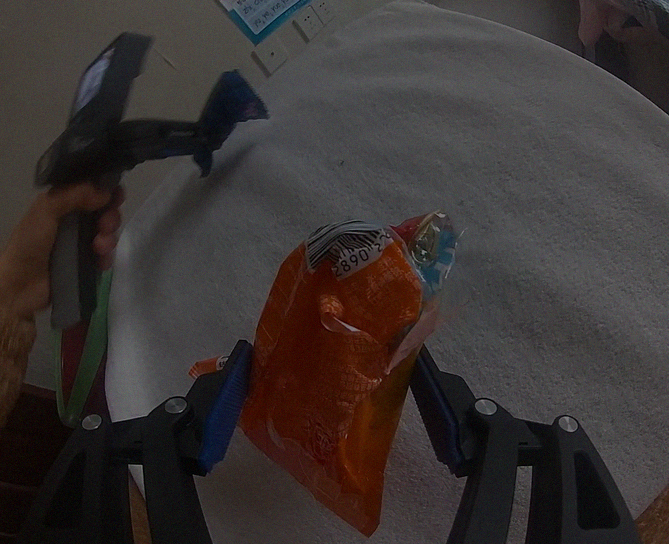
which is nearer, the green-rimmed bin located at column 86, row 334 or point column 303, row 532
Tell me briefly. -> Point column 303, row 532, it seems.
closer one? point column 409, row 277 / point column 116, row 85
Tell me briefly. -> Point column 409, row 277 is closest.
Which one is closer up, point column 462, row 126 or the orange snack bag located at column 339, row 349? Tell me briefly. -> The orange snack bag located at column 339, row 349 is closer.
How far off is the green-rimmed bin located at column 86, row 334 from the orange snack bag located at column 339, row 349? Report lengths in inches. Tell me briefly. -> That's roughly 12.7 inches.
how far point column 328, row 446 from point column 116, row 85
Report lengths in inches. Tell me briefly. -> It's about 9.2 inches.
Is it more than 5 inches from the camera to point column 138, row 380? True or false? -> True
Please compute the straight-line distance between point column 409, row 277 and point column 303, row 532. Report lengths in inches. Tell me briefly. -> They're about 6.5 inches apart.
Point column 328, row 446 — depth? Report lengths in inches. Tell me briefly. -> 3.4 inches, roughly.
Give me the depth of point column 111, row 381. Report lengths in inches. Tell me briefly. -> 8.4 inches, roughly.
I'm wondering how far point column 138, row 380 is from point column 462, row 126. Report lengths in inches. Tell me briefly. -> I get 13.8 inches.
